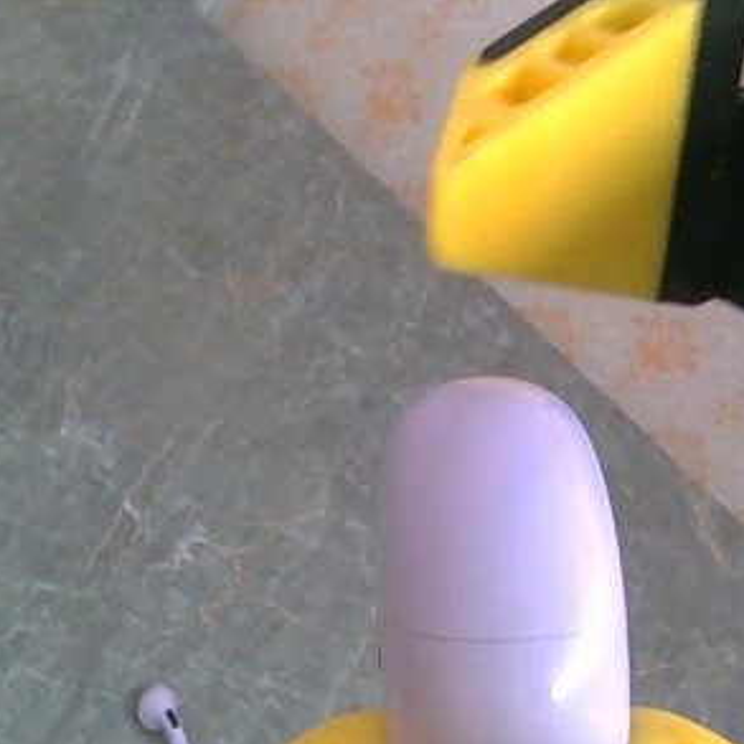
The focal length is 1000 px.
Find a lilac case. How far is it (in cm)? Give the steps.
Location: (504, 582)
Edges: (381, 645), (627, 634)
Apparent size = √((627 - 381)² + (645 - 634)²) = 246 px
Actual size ≈ 1.9 cm
Distance from the camera = focal length × actual size / apparent size = 1000 × 1.9 / 246 = 7.7 cm
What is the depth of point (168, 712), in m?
0.374
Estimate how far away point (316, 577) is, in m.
0.465
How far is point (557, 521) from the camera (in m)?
0.080
